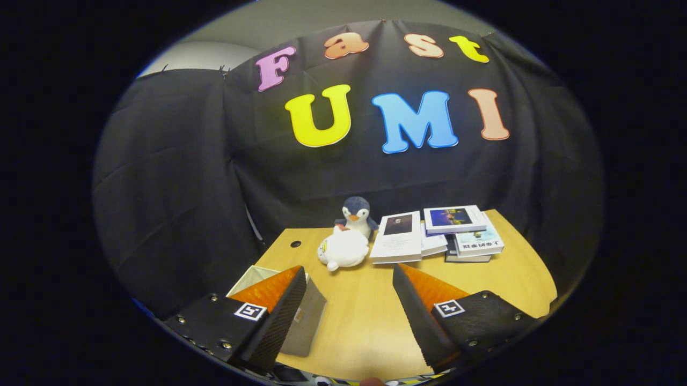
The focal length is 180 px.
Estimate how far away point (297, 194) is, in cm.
92.9
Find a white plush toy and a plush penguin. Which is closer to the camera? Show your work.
White plush toy: pixel (344, 248), depth ≈ 55.9 cm
Plush penguin: pixel (358, 223), depth ≈ 65.7 cm
Comparison: 55.9 < 65.7
Closer: white plush toy
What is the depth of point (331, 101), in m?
0.69
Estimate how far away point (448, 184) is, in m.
0.72
